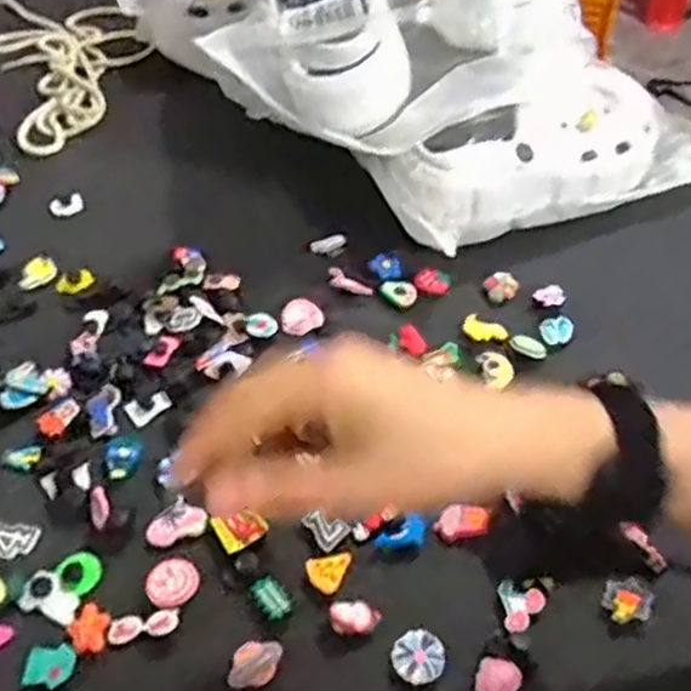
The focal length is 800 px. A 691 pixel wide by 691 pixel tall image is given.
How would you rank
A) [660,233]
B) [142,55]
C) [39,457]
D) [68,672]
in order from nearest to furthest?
[68,672] < [39,457] < [660,233] < [142,55]

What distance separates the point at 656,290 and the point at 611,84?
0.580 feet

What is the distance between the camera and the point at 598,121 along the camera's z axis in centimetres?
62.3

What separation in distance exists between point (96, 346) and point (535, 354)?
0.295 m

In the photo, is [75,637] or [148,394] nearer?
[75,637]

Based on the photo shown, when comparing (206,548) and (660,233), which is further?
(660,233)

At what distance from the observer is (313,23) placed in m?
0.561

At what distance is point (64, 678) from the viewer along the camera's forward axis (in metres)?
0.414

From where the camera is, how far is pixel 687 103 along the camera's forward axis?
2.172 metres

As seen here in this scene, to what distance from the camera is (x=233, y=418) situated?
31.4 centimetres

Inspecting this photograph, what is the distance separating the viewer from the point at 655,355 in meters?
0.680

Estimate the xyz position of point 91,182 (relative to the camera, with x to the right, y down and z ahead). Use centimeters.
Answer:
(-20.6, -13.4, 68.0)

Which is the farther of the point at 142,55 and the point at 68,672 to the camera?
the point at 142,55

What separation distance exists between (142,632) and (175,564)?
3.7 cm

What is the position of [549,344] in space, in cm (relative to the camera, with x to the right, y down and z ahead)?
(14.3, 0.0, 55.3)

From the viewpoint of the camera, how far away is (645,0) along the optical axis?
7.436 ft

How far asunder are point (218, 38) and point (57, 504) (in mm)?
326

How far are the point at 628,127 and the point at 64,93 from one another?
502mm

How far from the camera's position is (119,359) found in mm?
551

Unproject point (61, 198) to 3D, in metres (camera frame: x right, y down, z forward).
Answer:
(-0.225, -0.118, 0.665)

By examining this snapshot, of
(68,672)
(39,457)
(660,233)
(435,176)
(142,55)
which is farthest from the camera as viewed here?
(142,55)

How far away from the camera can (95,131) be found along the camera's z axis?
0.734 m

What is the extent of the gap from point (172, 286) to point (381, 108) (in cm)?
20.3
